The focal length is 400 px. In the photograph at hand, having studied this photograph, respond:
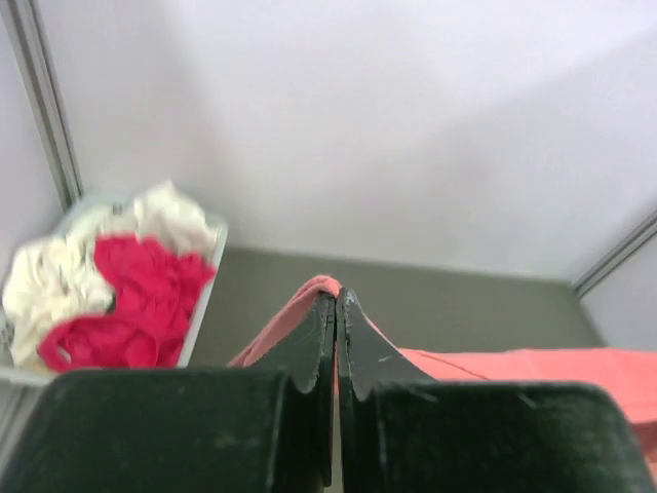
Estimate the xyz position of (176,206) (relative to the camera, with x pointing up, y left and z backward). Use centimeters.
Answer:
(7.1, 27.7, -70.3)

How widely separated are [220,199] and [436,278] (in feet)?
1.712

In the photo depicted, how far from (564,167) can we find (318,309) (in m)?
0.819

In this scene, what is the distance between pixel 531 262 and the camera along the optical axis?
99.6 centimetres

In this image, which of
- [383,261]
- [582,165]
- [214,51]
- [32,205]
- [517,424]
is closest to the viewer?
[517,424]

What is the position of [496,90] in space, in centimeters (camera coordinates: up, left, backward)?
(25.3, -26.3, -64.5)

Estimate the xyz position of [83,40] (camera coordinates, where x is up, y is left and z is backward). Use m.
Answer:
(0.279, 0.338, -0.536)

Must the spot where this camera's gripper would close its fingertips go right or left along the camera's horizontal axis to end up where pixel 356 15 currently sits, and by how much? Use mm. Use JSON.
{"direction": "right", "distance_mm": 30}

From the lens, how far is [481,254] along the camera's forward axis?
0.954 m

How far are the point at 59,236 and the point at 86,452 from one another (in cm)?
72.1

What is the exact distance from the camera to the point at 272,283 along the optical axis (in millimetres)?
817

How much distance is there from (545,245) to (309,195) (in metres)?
0.588

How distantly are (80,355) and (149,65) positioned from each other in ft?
1.331

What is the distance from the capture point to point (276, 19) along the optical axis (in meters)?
0.539

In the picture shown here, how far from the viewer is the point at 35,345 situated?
51.3 centimetres

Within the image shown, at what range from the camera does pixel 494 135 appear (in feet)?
2.323

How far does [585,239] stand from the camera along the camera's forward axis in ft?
3.114

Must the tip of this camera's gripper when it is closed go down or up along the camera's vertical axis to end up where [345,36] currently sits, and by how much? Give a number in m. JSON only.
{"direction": "up", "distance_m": 0.317}

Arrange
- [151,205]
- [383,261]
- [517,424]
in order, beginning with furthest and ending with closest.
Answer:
[383,261], [151,205], [517,424]

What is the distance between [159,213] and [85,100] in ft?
0.667

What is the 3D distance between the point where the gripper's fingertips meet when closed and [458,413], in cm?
11.8

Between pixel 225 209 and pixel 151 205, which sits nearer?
pixel 151 205

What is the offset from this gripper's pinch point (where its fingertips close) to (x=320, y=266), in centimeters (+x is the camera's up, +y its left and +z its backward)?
(-2.3, 2.9, -73.4)

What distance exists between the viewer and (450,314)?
0.881 m

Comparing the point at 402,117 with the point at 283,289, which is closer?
the point at 402,117

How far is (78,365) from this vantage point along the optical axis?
1.607 ft

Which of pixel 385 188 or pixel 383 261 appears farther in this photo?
pixel 383 261
